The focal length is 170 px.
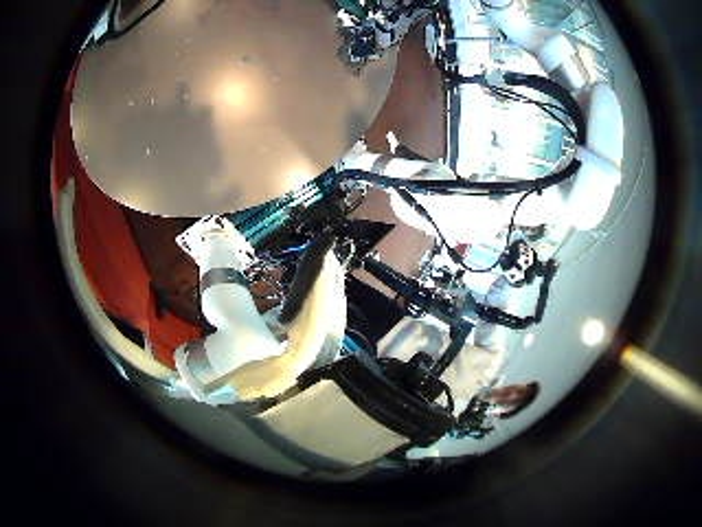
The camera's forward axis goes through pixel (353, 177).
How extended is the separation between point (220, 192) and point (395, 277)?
0.731 meters

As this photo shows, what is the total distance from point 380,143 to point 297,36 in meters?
1.459

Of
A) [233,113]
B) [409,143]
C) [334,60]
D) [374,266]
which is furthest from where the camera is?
[409,143]

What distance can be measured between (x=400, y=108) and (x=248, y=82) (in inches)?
69.89

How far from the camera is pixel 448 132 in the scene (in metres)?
2.808

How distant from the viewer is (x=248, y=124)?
25.1cm

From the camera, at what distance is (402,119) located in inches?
71.12

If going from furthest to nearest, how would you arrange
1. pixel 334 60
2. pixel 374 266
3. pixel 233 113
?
pixel 374 266 > pixel 334 60 > pixel 233 113

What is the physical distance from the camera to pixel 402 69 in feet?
5.248

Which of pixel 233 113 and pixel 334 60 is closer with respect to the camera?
pixel 233 113

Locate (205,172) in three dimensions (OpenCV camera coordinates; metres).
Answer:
(-0.250, -0.011, 0.219)

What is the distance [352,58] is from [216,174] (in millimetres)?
363

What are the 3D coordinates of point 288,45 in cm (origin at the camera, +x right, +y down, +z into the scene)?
(-12.4, -25.4, 24.7)

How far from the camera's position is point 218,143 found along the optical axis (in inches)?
8.82

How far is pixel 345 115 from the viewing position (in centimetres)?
38.3

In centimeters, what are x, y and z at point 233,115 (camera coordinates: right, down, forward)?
(-20.1, -10.6, 22.9)

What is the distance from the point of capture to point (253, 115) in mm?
252

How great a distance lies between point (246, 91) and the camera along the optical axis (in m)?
0.231

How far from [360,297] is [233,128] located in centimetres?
83.9

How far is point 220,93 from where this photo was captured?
20.3cm

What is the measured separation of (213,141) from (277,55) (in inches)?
7.45

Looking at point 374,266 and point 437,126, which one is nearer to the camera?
point 374,266

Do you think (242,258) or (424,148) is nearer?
(242,258)
